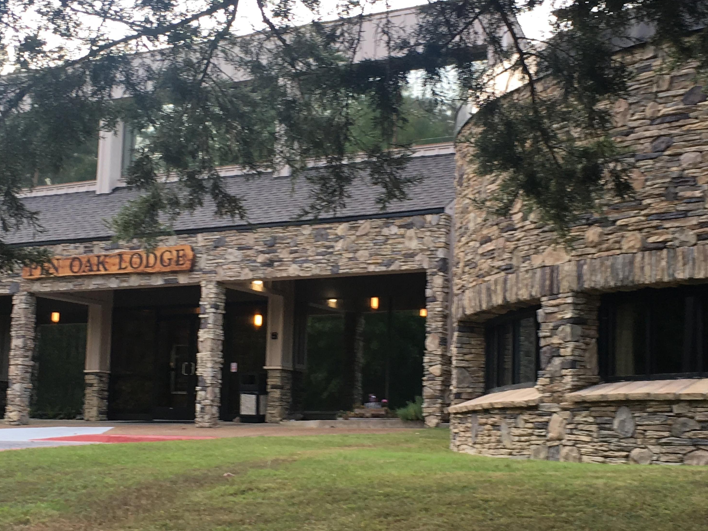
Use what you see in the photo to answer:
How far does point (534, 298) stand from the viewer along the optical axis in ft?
41.1

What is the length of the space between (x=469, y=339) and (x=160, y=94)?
809cm

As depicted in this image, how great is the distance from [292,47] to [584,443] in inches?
234

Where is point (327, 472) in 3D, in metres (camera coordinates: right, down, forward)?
(-0.26, 2.07, 10.08)

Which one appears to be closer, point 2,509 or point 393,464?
point 2,509

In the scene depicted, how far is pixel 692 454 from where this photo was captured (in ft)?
34.1

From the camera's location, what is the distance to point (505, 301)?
513 inches

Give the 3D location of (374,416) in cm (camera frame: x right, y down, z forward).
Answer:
(43, 316, 2100)

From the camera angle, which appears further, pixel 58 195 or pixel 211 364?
pixel 58 195

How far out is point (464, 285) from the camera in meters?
14.6

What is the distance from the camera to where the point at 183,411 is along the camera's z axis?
25291 mm

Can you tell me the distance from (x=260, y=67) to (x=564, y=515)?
442 cm

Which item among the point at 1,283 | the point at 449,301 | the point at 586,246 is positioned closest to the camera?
the point at 586,246

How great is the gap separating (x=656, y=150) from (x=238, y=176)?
1334 cm

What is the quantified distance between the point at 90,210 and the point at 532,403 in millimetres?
15798

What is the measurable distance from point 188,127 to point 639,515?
188 inches

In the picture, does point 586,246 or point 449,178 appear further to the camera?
point 449,178

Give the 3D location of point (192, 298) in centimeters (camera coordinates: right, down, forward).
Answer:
(-409, 84, 2536)

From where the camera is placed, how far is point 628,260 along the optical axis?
11215mm

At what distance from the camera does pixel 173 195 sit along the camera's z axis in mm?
9263

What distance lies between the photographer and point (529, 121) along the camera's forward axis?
323 inches

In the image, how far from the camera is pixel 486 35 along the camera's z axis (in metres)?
8.14

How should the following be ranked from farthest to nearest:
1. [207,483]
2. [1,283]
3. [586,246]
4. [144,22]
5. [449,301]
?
[1,283] → [449,301] → [586,246] → [207,483] → [144,22]
